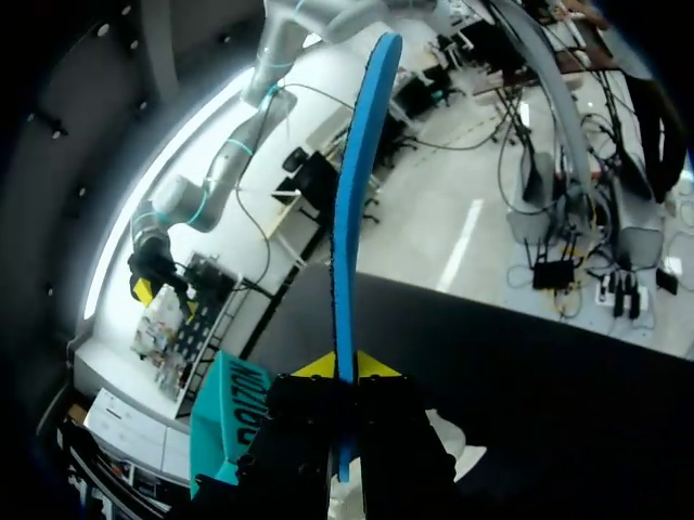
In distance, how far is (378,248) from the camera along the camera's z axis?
6.686 feet

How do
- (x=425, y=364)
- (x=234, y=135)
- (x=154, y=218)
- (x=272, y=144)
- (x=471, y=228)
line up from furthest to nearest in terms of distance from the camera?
(x=272, y=144) → (x=471, y=228) → (x=234, y=135) → (x=154, y=218) → (x=425, y=364)

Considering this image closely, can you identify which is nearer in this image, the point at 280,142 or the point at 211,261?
the point at 211,261

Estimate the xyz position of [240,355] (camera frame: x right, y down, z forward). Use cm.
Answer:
(-156.1, 128.4, 284.8)

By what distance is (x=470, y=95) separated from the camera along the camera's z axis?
241.7cm

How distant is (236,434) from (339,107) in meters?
4.016

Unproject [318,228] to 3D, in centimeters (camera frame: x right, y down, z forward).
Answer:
(-43.8, -54.9, 321.2)

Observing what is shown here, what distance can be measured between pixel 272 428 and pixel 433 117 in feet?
13.184

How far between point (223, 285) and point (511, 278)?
8.591 feet

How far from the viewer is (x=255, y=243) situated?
2.766m

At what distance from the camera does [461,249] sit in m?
1.305

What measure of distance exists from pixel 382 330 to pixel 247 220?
2.759 m

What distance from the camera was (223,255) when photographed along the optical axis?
8.490ft

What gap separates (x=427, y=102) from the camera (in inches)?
127.72

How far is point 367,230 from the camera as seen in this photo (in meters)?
2.391

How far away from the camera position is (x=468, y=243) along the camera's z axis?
4.199 feet

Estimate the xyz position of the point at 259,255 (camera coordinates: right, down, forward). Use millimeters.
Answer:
(-1157, -148, 2811)

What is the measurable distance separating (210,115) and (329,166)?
1995 mm

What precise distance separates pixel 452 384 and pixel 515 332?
0.329 ft

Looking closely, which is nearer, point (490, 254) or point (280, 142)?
point (490, 254)

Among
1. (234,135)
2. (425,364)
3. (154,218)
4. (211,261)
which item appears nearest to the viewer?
(425,364)

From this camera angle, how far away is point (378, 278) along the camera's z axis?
0.485 meters

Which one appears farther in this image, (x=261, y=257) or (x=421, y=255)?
(x=261, y=257)
